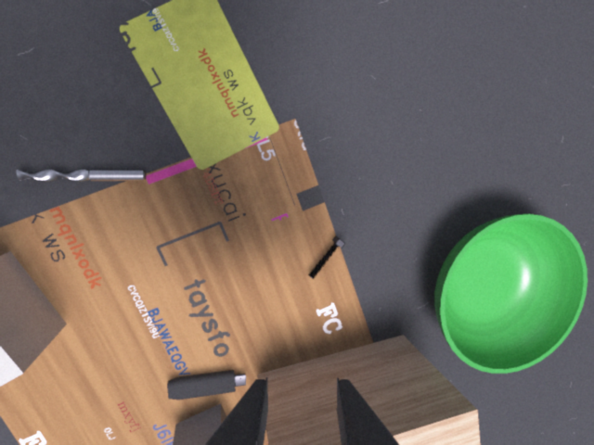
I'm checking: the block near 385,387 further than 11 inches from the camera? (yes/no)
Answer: No
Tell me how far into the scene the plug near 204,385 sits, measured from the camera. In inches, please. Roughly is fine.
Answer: Roughly 9 inches
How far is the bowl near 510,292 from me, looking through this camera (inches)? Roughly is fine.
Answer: Roughly 11 inches
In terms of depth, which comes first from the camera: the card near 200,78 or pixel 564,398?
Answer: The card near 200,78
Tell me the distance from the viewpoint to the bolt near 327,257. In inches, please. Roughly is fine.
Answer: Roughly 10 inches
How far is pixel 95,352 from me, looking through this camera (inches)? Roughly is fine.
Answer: Roughly 9 inches
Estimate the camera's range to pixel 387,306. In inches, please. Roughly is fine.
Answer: Roughly 10 inches
